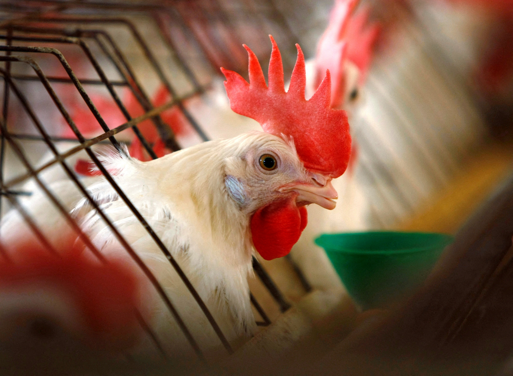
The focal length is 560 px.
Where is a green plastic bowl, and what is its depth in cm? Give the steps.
Pixel: (382, 262)
Edge pixels: (333, 265), (451, 241)
Span in pixels = √((451 - 333)² + (265 - 241)²) = 120 px
Actual span ≈ 6.5 cm
Distance = focal length · actual span / span in pixels = 560 · 6.5 / 120 = 30.3 cm
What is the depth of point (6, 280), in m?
0.21
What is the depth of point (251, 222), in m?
0.30
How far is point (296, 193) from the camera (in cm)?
29.2
